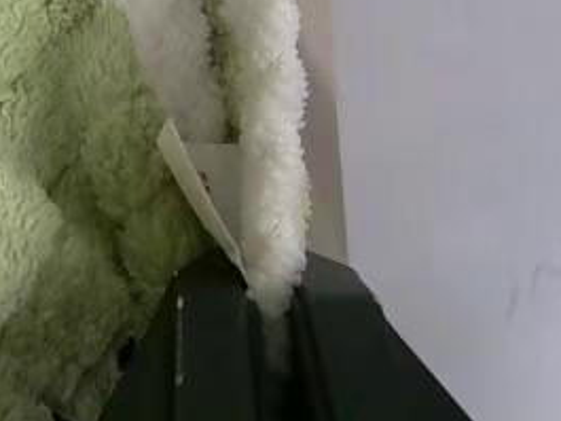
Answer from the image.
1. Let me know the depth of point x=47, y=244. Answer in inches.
3.5 in
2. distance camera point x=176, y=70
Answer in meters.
0.105 m
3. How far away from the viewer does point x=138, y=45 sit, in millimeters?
102 mm
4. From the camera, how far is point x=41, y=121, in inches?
3.8 in
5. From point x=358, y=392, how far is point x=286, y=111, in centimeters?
3.6 cm
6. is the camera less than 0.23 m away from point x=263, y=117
yes
